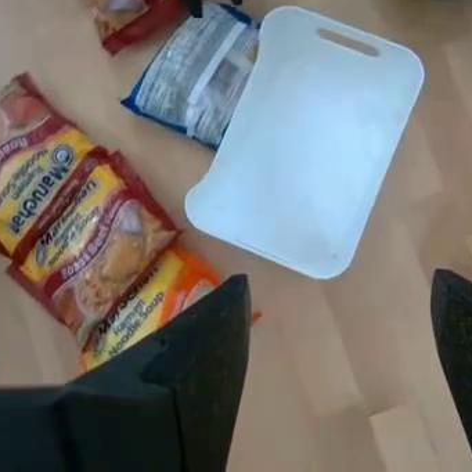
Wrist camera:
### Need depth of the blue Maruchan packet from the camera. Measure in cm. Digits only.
40.3

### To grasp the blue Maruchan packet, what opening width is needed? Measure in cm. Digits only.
8.5

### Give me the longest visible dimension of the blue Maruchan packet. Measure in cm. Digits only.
12.6

